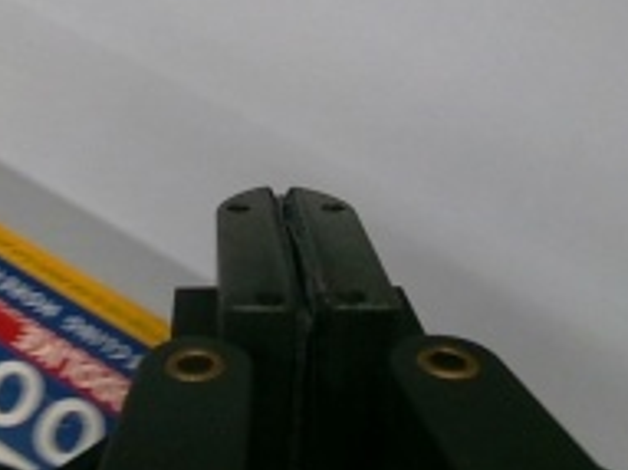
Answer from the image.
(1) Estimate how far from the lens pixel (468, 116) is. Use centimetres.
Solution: Close to 20.2 centimetres.
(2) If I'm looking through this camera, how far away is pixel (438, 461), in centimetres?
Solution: Its depth is about 6.4 centimetres.
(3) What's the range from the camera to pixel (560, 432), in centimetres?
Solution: Roughly 6.6 centimetres from the viewpoint.
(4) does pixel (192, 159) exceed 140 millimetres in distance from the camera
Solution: yes
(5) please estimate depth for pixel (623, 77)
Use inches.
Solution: That's 8.3 inches.
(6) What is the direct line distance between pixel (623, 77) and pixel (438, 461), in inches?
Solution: The distance is about 7.0 inches.
